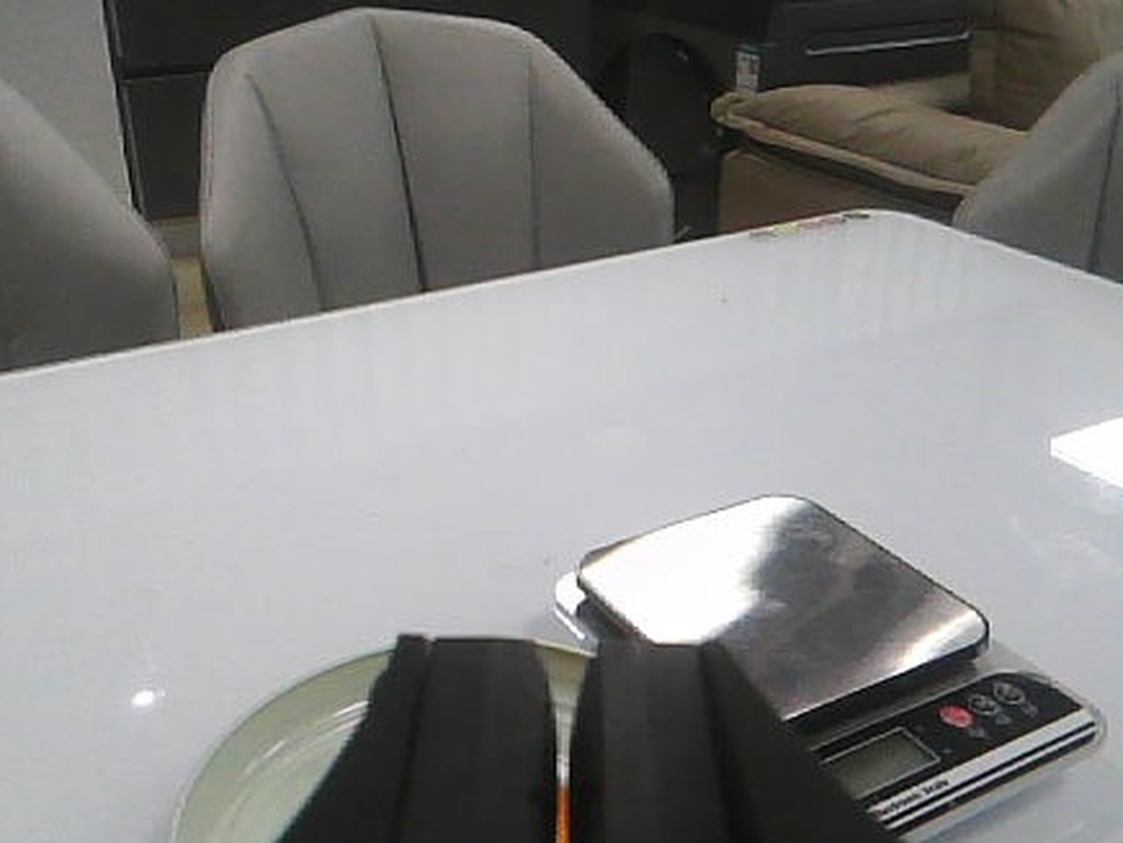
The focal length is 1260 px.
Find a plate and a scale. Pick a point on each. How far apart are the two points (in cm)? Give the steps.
Plate: pixel (269, 766), depth ≈ 48.4 cm
Scale: pixel (933, 723), depth ≈ 49.7 cm
Gap across the image ≈ 25.8 cm
Depth gap = 49.7 - 48.4 = 1.3 cm
Distance = sqrt(gap across the image^2 + depth gap^2) = sqrt(25.8^2 + 1.3^2) = 25.8 cm
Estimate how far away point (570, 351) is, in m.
0.897
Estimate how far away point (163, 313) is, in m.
1.085
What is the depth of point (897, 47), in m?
2.214
